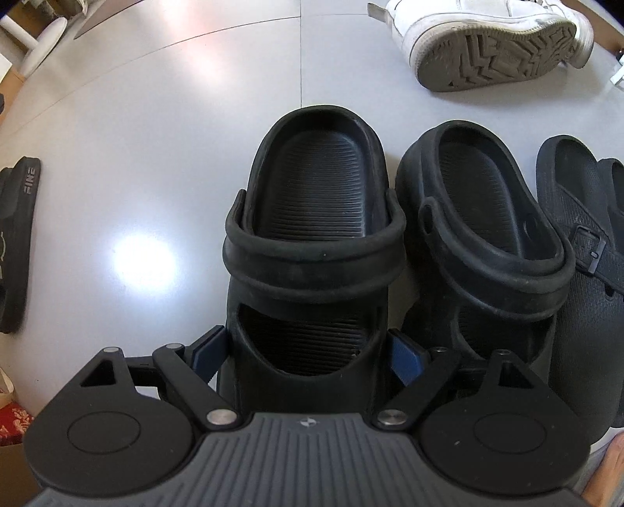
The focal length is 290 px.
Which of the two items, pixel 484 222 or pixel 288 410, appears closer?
pixel 288 410

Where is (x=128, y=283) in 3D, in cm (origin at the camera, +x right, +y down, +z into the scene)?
(-17.1, 1.7, 23.5)

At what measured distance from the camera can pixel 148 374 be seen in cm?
7.8

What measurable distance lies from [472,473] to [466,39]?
0.925 ft

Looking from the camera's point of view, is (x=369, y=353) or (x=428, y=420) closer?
(x=428, y=420)

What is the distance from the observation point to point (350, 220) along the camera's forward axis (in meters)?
0.14

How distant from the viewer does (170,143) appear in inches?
10.15

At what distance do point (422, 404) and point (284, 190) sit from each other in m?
0.13

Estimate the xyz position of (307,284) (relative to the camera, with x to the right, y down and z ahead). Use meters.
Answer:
(-0.001, 0.007, 0.106)

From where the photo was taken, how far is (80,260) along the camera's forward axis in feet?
0.81

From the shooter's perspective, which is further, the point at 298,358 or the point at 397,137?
the point at 397,137

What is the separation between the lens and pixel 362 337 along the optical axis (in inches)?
4.90

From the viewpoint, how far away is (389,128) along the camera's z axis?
23.8 centimetres

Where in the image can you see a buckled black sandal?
[577,249]

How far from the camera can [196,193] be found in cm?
24.4

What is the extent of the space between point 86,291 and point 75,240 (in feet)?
0.22

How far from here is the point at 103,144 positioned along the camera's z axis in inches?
10.74

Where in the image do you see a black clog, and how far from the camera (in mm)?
(312, 234), 145 mm

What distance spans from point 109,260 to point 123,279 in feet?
0.10
